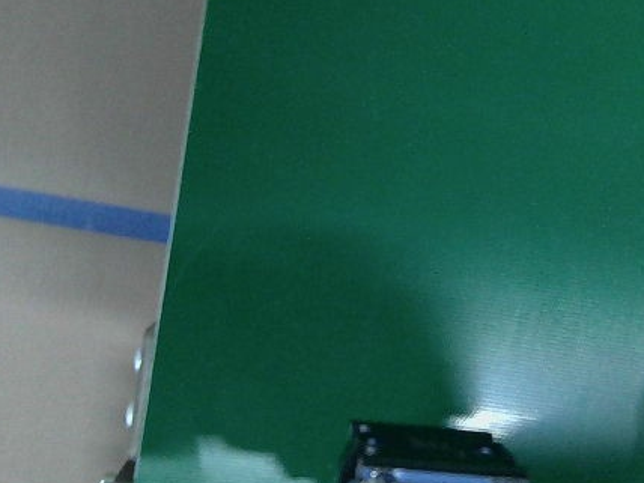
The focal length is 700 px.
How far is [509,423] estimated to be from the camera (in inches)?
7.03

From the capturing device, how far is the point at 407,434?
15.9 cm

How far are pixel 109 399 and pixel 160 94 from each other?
0.107 metres

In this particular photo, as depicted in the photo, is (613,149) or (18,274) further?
(18,274)

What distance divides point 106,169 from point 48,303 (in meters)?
0.050

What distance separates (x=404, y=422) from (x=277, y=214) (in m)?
0.063

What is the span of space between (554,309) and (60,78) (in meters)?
0.175

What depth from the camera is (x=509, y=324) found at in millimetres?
177

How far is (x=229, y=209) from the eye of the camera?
17.3 centimetres

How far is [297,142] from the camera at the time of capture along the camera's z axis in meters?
0.172

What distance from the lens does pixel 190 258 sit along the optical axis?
17.3cm

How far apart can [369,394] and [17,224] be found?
0.139 meters

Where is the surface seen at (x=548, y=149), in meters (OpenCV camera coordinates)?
(0.058, -0.023, 0.174)

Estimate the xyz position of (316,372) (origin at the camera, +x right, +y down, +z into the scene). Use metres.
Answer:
(-0.001, 0.033, 0.176)

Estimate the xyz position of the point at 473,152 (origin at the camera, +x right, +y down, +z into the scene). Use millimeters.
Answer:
(38, -22, 174)

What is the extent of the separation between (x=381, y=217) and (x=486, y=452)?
62 mm

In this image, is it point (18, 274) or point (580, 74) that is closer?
point (580, 74)

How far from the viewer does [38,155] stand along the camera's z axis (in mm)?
242

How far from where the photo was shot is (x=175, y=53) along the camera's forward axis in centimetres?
24.1

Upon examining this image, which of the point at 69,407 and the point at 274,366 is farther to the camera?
the point at 69,407

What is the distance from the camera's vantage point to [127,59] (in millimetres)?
240
